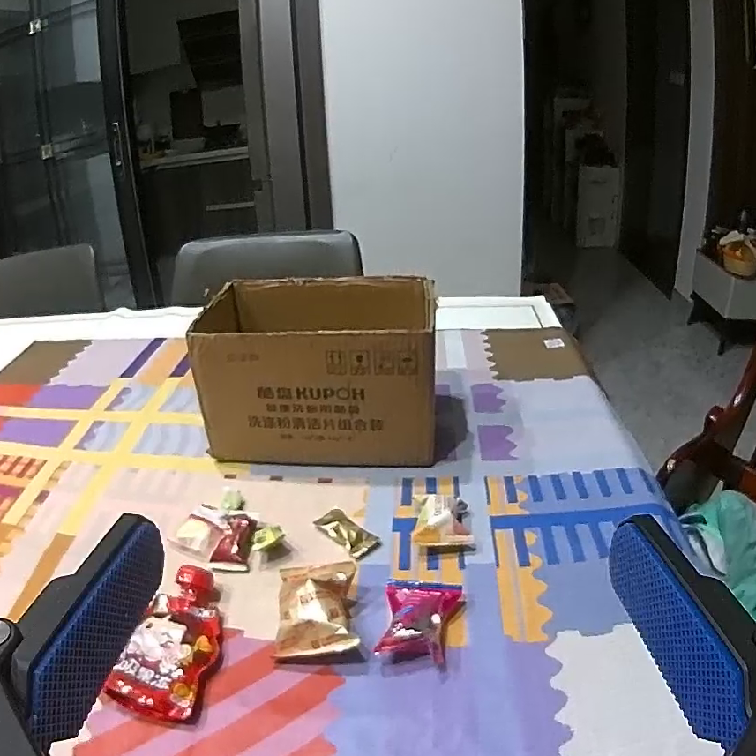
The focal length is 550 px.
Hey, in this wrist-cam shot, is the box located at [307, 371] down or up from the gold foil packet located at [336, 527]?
up

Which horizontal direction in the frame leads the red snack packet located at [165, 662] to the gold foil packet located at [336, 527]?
right

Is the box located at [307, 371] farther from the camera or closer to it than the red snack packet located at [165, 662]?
farther

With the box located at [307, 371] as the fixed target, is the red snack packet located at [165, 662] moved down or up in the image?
up

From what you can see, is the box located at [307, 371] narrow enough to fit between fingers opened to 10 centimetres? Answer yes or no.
no

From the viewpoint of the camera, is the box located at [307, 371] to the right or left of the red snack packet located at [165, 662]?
right

